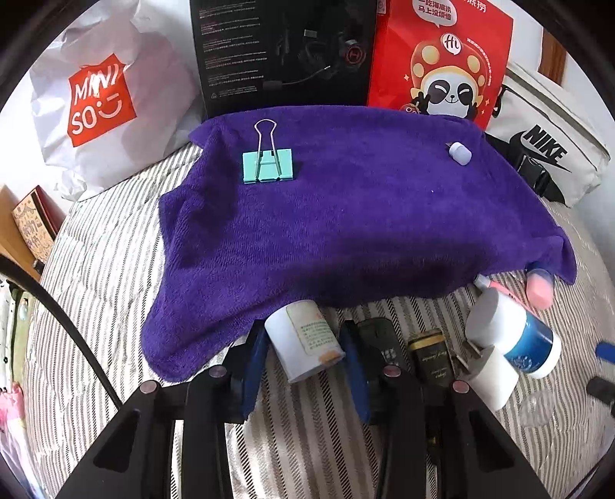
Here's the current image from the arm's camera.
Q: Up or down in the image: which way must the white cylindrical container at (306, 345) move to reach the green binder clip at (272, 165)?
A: up
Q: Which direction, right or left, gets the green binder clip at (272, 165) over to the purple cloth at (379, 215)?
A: right
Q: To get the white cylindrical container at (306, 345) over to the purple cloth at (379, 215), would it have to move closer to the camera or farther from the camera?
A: farther
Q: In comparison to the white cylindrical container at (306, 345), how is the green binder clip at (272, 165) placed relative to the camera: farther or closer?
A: farther
